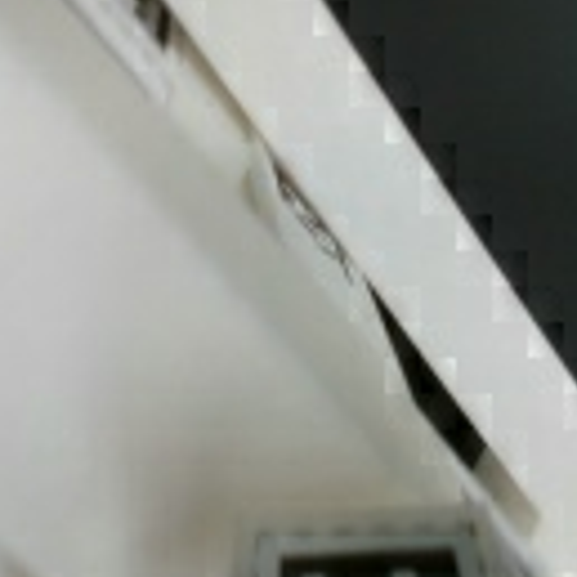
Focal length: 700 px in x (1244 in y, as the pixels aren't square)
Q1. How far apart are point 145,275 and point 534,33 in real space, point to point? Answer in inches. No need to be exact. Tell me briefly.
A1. Straight-line distance, point 145,275 to point 534,33: 5 inches.

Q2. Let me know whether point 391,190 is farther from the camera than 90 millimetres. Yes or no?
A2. Yes.

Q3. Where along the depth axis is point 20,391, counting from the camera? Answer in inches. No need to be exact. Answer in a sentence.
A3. The distance between the lens and point 20,391 is 3 inches.

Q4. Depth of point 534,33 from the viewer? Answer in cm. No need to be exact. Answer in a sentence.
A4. The distance from the camera to point 534,33 is 18 centimetres.

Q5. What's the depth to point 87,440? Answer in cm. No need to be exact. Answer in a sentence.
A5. Measured from the camera, point 87,440 is 8 centimetres away.

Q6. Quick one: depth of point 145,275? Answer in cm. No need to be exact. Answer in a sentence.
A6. From the viewpoint of this photo, point 145,275 is 8 centimetres away.

